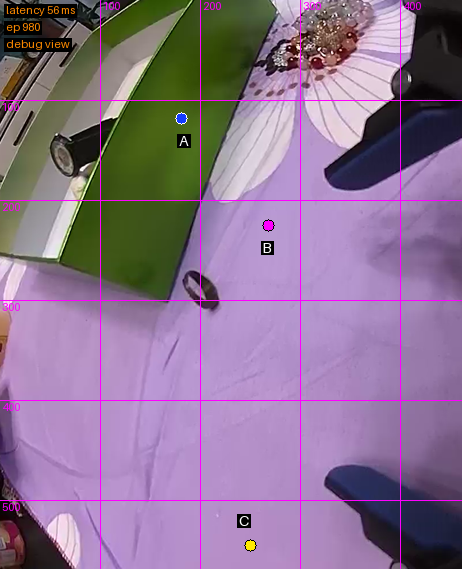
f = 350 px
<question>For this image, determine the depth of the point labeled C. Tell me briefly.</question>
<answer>Estimated at 12.7 cm.</answer>
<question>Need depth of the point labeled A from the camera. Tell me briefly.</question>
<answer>About 18.7 cm.</answer>
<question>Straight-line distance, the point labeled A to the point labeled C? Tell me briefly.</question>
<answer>Close to 22.5 cm.</answer>
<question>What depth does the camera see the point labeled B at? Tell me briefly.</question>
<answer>Around 17.8 cm.</answer>
